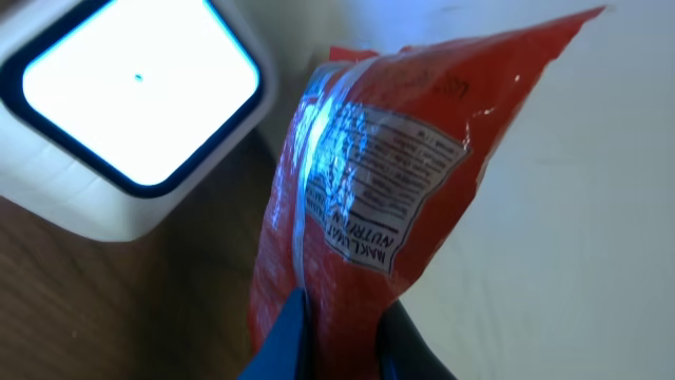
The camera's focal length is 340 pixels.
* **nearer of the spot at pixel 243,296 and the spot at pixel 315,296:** the spot at pixel 315,296
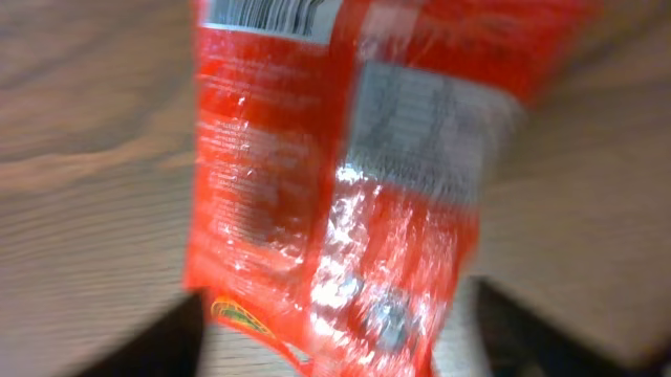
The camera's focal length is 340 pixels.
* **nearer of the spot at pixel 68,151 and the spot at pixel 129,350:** the spot at pixel 129,350
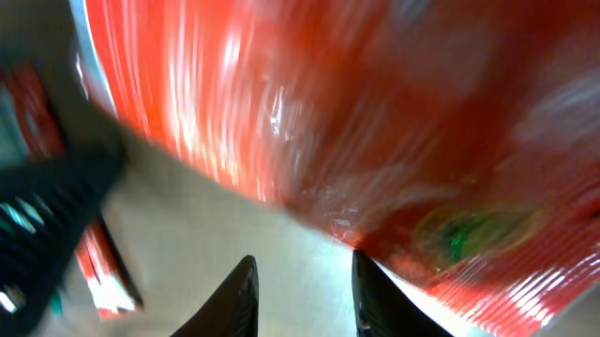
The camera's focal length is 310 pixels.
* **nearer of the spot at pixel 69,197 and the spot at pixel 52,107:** the spot at pixel 69,197
